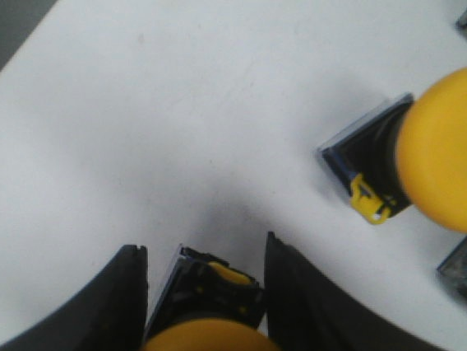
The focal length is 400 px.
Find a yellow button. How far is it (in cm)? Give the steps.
Location: (431, 146)
Edge pixels: (431, 87), (431, 218)
Apparent size = 218 − 87 = 131 px
Real size ≈ 3.0 cm
Distance from the camera = focal length × real size ÷ apparent size = 400 × 3.0 ÷ 131 = 9.2 cm
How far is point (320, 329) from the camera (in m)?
0.082
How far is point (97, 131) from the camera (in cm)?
16.9
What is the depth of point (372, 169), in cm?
12.9
